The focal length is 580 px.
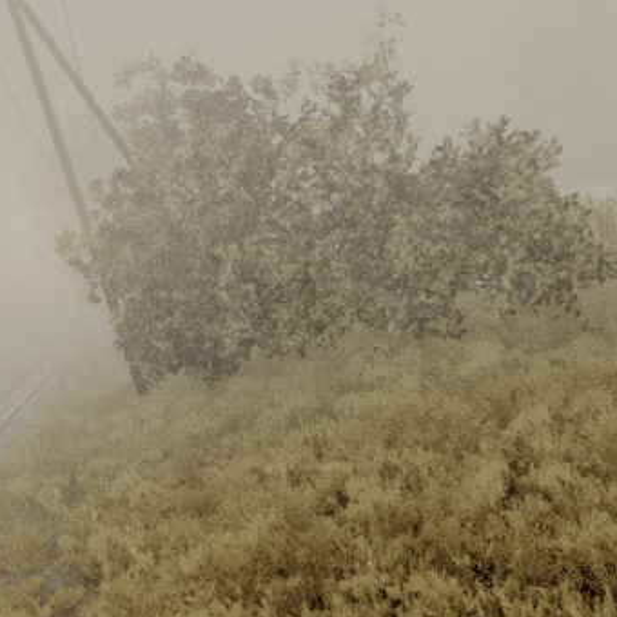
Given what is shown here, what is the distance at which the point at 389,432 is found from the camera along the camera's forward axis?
6.81 metres

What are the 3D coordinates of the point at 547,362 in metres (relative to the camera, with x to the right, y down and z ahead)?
(3.15, 0.74, 7.69)

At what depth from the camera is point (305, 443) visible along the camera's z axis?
325 inches

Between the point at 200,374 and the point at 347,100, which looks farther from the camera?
the point at 200,374

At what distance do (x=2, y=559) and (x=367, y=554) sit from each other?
5216 mm

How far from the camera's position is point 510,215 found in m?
10.7

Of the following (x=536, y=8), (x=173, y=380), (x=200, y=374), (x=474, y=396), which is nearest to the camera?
(x=474, y=396)

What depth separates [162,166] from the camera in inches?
567

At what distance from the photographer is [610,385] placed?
6175 mm

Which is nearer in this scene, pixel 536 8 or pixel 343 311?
pixel 343 311

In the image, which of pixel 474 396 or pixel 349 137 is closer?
pixel 474 396

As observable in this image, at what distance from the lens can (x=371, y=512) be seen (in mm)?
5007

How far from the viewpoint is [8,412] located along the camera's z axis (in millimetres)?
21034

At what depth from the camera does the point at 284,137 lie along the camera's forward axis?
37.8 feet

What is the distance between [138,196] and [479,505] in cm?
1024

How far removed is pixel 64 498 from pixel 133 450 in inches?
51.0

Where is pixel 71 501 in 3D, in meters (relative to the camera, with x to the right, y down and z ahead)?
(-3.80, 3.11, 8.99)

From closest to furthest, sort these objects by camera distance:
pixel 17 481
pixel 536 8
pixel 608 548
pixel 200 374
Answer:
pixel 608 548, pixel 17 481, pixel 200 374, pixel 536 8

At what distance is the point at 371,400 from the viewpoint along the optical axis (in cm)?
818

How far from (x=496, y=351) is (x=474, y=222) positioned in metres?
3.01

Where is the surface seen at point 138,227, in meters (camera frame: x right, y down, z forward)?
(-3.66, -1.68, 12.67)
